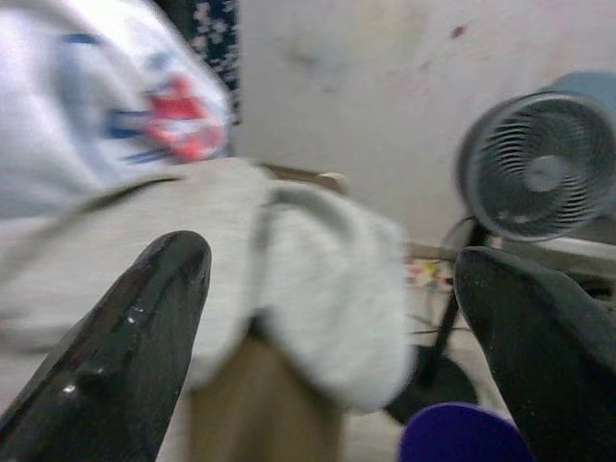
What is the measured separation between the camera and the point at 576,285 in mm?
73

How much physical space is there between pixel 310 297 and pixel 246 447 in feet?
0.26

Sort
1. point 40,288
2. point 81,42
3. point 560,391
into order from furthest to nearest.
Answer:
point 81,42, point 40,288, point 560,391

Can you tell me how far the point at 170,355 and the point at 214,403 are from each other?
0.11m

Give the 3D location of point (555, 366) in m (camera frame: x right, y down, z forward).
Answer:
(0.041, 0.023, 0.066)

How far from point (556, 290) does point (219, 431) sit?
0.15 metres

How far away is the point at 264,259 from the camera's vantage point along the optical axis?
220 millimetres

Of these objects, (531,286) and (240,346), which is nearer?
(531,286)

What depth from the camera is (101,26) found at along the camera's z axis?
0.23 meters

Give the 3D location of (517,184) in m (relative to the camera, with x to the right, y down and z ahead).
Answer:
(0.361, -0.082, 0.684)

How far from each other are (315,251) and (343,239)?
34 mm

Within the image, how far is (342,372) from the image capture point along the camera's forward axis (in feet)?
0.69

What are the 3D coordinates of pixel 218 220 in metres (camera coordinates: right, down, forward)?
(-0.050, -0.006, 0.213)

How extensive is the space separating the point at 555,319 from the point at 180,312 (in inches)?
2.75

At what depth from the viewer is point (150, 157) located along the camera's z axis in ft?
0.87

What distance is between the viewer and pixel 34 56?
0.20m

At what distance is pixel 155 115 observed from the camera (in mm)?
266

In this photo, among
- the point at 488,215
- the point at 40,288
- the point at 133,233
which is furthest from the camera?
the point at 488,215

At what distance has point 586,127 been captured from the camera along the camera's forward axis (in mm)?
649

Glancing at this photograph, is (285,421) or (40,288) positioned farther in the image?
(285,421)

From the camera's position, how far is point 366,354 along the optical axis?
229 millimetres

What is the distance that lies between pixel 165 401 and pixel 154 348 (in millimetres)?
15

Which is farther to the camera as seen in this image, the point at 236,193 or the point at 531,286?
the point at 236,193
